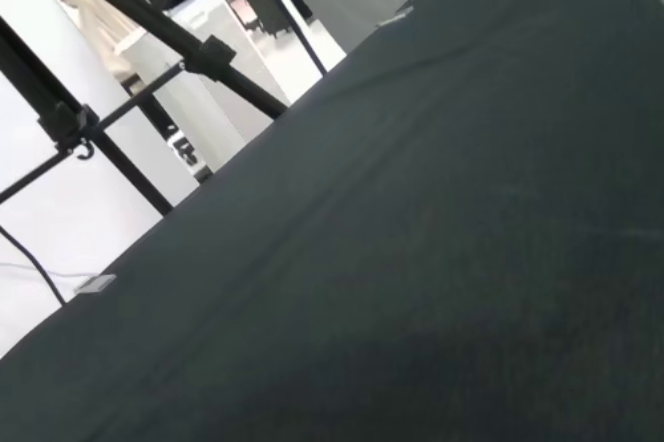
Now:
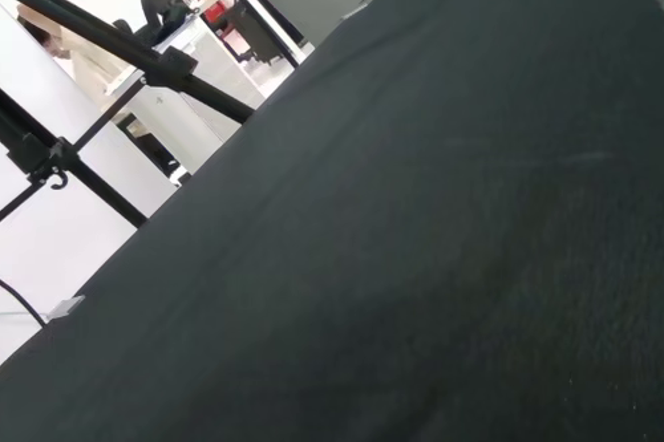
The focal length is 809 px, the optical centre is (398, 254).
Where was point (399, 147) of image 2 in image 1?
[449, 183]
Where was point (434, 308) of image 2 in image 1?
[495, 357]
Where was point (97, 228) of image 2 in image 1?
[92, 188]
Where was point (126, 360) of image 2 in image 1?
[169, 352]
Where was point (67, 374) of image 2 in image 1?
[103, 356]
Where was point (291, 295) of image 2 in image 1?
[344, 316]
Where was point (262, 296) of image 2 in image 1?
[312, 311]
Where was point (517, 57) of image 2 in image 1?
[570, 112]
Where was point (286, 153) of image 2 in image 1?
[326, 163]
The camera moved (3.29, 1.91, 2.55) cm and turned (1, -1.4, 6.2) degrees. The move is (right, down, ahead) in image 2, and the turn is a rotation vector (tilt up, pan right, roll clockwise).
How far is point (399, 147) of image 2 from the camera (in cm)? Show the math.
In image 1: (449, 183)
Lens distortion: small
Corrected for the turn = (449, 183) rotated by (-1, 1.4, -6.2) degrees = (462, 191)
Disparity in x = 462 - 399 = 63 px
Pixels from centre = 462 - 398 = 64 px
Depth = (focal length × move right - pixels from centre × move ahead) / disparity = (809 × 3.29 - 64 × 2.55) / 63 = (2661.61 - 163.2) / 63 = 2498.41 / 63 = 39.7 cm
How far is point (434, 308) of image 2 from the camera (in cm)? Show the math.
In image 1: (495, 357)
Lens distortion: small
Corrected for the turn = (495, 357) rotated by (-1, 1.4, -6.2) degrees = (527, 360)
Disparity in x = 527 - 434 = 93 px
Pixels from centre = 527 - 398 = 129 px
Depth = (focal length × move right - pixels from centre × move ahead) / disparity = (809 × 3.29 - 129 × 2.55) / 93 = (2661.61 - 328.95) / 93 = 2332.66 / 93 = 25.1 cm
